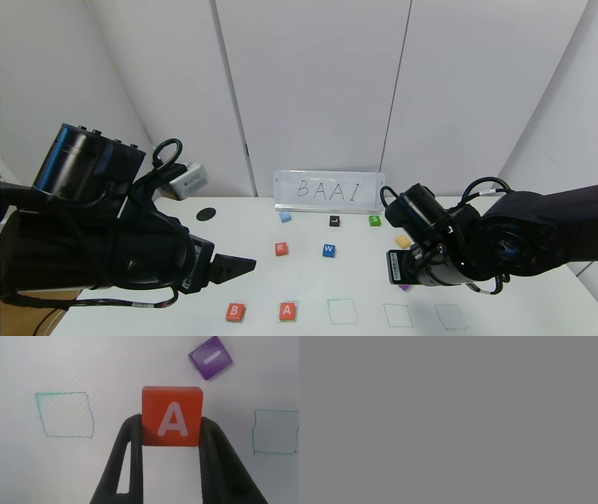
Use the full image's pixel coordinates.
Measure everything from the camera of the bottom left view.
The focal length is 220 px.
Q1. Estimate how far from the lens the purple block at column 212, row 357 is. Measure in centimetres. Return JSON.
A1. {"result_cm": 20.8}

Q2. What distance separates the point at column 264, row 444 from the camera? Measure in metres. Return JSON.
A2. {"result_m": 0.240}

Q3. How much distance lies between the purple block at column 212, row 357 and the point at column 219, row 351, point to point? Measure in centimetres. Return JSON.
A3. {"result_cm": 0.8}

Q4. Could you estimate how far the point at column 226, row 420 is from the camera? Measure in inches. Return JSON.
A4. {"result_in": 9.3}

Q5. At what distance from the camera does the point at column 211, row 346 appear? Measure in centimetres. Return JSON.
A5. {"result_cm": 20.6}

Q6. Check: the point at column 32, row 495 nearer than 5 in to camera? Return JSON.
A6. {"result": false}

